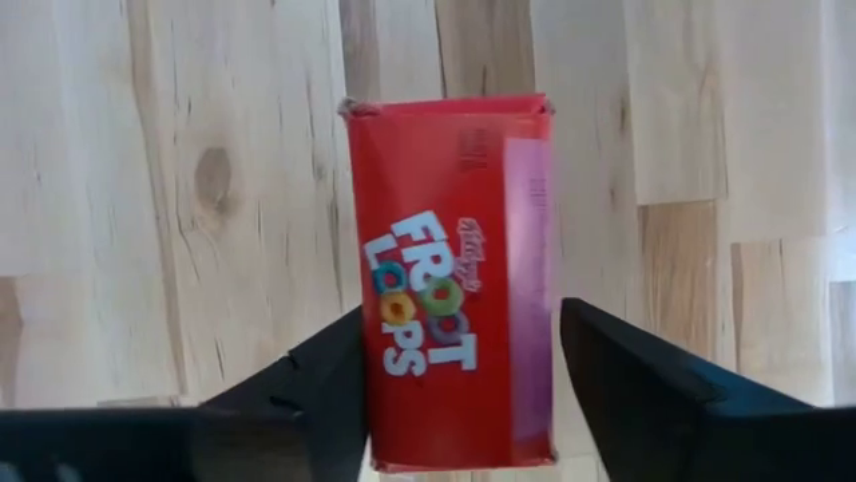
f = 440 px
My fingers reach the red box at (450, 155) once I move 0.3 in left, 1.7 in up and 0.8 in back.
